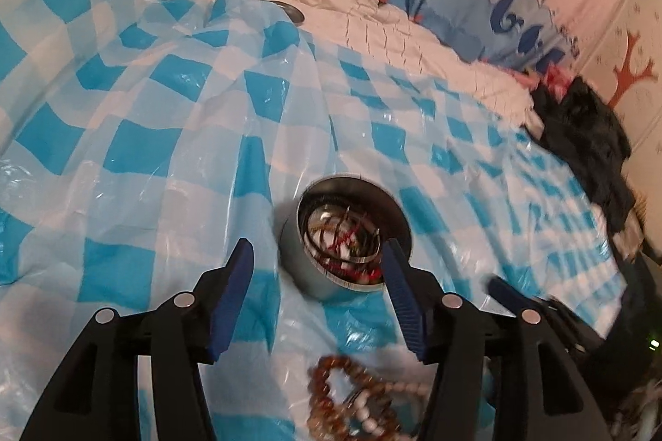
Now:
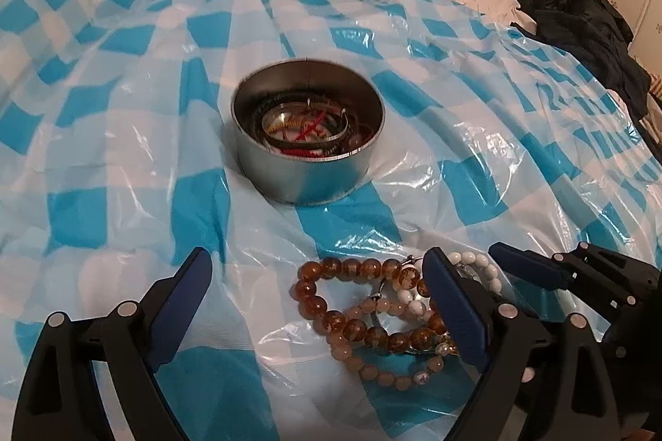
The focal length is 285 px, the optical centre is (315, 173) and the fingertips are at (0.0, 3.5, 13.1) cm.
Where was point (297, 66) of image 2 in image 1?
[349, 180]
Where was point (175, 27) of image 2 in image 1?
[233, 80]
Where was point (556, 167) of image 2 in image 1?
[524, 290]
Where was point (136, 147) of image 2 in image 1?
[190, 221]
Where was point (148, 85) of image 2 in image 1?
[208, 155]
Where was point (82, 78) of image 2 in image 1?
[133, 111]
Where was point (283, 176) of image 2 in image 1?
[319, 279]
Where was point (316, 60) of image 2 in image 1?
[364, 180]
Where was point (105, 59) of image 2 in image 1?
[158, 95]
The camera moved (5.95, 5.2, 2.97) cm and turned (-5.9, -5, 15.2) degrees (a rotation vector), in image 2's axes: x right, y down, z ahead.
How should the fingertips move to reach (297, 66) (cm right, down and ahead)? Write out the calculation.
Match in image 1: (349, 180)
Lens distortion: small
Corrected for the turn = (349, 180) rotated by (5.9, 5, -15.2) degrees = (371, 138)
Disparity in x = 371 - 297 = 74 px
Pixels from centre = 371 - 315 = 56 px
Depth = (focal length * move right - pixels from centre * move ahead) / disparity = (285 * 5.95 - 56 * 2.97) / 74 = (1695.75 - 166.32) / 74 = 1529.43 / 74 = 20.7 cm
Right of the camera ~ -1.4 cm
Down from the camera ~ -8.2 cm
From the fingertips = (right, down, depth) - fingertips = (-1.4, -8.2, 20.7) - (0.0, 3.5, 13.1) = (-1.4, -11.7, 7.6) cm
Between the fingers? no
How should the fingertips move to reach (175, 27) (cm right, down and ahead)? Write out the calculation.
Match in image 1: (233, 80)
Lens distortion: too large to triangulate
Depth by eye ~ 24.3 cm
Right of the camera ~ -14.7 cm
Down from the camera ~ -15.3 cm
From the fingertips = (right, down, depth) - fingertips = (-14.7, -15.3, 24.3) - (0.0, 3.5, 13.1) = (-14.7, -18.8, 11.2) cm
Between the fingers? no
